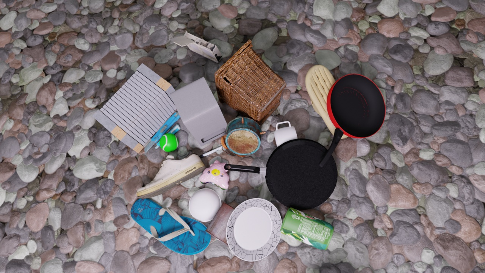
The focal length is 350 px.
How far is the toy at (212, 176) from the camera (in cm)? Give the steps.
Edges: (199, 177), (229, 177)
Actual size across the line of sight ~ 10.0 cm
Size in the image = 229 - 199 = 30 px
Depth = focal length * actual size / size in the image = 350 * 10.0 / 30 = 116.7 cm
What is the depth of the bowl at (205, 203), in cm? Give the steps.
Edges: (205, 188), (205, 222)
Actual size across the line of sight ~ 11.2 cm
Size in the image = 222 - 188 = 34 px
Depth = focal length * actual size / size in the image = 350 * 11.2 / 34 = 115.3 cm
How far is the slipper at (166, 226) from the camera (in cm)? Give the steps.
Edges: (130, 209), (208, 245)
Actual size across the line of sight ~ 27.6 cm
Size in the image = sqrt((208 - 130)**2 + (245 - 209)**2) = 86 px
Depth = focal length * actual size / size in the image = 350 * 27.6 / 86 = 112.3 cm
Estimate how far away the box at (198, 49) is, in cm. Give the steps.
Edges: (174, 37), (220, 58)
Actual size across the line of sight ~ 18.6 cm
Size in the image = sqrt((220 - 174)**2 + (58 - 37)**2) = 51 px
Depth = focal length * actual size / size in the image = 350 * 18.6 / 51 = 127.6 cm
